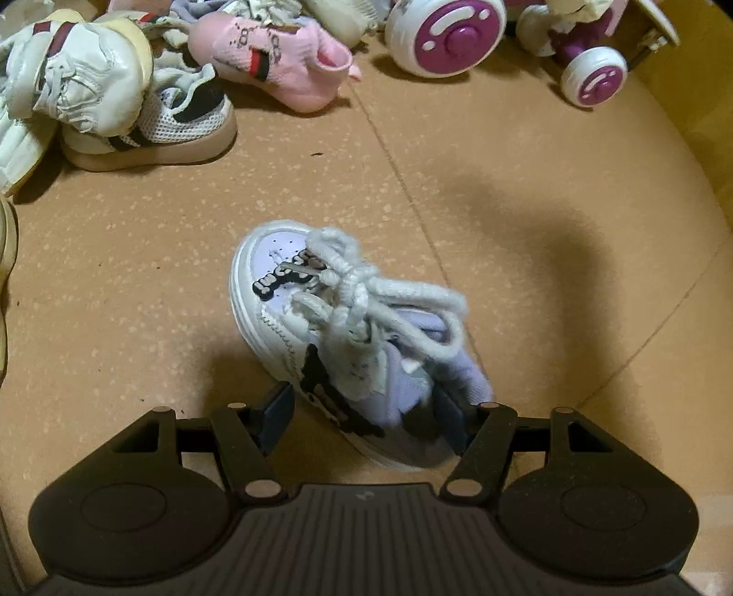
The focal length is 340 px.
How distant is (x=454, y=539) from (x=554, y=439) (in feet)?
0.14

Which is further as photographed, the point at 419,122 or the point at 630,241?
the point at 630,241

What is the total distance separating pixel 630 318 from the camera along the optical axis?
0.30 metres

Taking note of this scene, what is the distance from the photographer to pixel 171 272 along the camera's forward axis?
190 millimetres

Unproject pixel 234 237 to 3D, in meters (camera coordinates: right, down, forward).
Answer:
(-0.084, -0.043, 0.209)

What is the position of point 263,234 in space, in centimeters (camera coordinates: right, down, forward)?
(-5.1, -3.6, 16.9)

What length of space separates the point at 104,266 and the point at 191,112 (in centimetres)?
11.6

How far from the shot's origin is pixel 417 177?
26.7 centimetres

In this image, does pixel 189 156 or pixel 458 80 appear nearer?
pixel 189 156

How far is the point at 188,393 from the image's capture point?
0.567 ft

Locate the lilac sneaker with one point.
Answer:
(320, 321)

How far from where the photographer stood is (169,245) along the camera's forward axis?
195 mm

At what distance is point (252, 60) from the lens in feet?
0.63

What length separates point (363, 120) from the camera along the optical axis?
274 mm

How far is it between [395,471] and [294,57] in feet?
0.94

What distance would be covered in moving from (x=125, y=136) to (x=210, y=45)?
0.09m

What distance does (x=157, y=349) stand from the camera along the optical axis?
175mm

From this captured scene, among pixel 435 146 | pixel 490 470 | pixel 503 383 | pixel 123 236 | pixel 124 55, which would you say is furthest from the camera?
pixel 435 146
